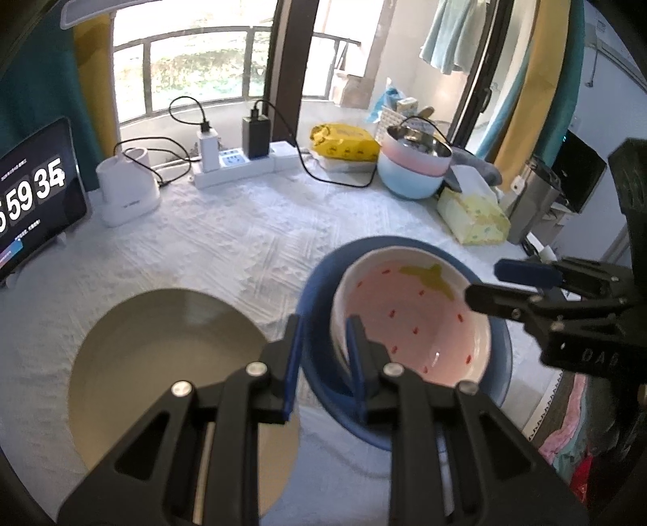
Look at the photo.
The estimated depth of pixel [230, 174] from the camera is 14.1 inches.
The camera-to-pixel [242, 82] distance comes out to 57.3 inches.
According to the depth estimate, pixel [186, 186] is 13.4 inches from the camera.
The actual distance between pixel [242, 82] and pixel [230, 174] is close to 67.0 inches.
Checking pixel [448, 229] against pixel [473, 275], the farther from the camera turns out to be pixel [448, 229].
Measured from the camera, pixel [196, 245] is 10.6 inches away.
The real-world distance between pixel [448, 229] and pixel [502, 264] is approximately 9.1 inches.
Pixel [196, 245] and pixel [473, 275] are 11.6 inches apart.
